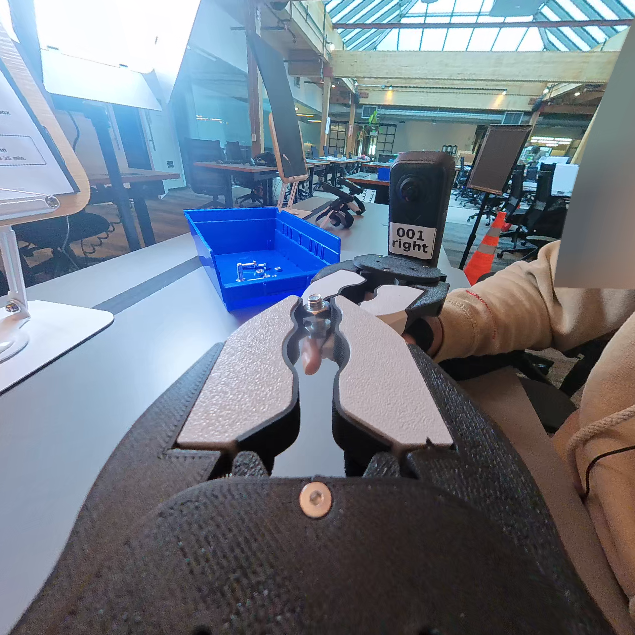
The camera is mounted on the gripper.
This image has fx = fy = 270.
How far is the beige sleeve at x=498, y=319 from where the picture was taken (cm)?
32.0 cm

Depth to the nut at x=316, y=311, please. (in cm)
13.2 cm

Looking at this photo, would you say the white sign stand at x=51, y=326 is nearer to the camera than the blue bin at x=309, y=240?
Yes

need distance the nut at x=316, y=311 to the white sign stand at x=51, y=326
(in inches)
16.5 in

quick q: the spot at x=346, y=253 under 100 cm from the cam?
Yes

